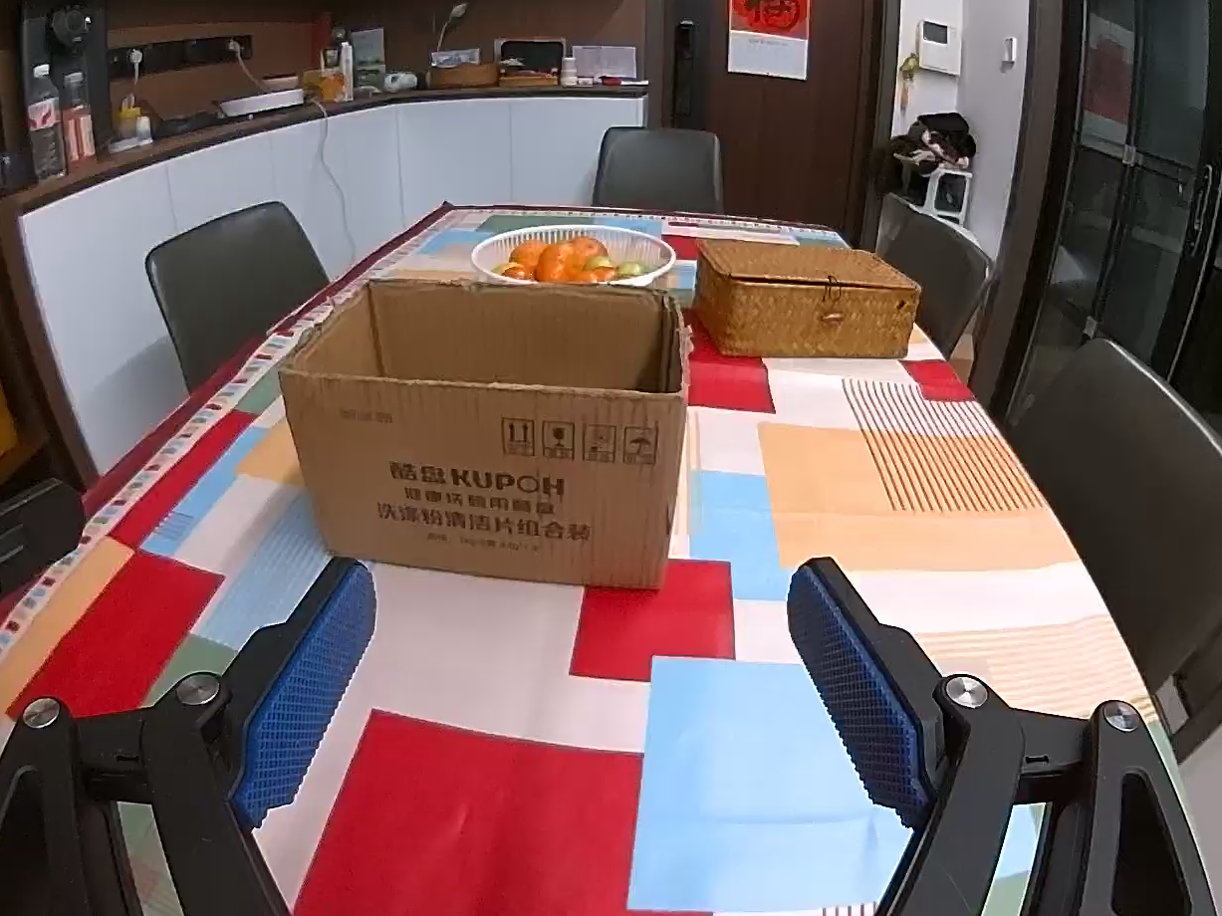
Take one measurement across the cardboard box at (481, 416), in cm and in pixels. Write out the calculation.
True span ≈ 20.6 cm
Edge pixels: (476, 574), (487, 283)
Span in pixels = √((487 − 476)² + (574 − 283)²) = 291 px
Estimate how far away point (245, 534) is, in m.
0.416
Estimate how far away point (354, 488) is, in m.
0.360
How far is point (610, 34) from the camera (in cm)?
205.1
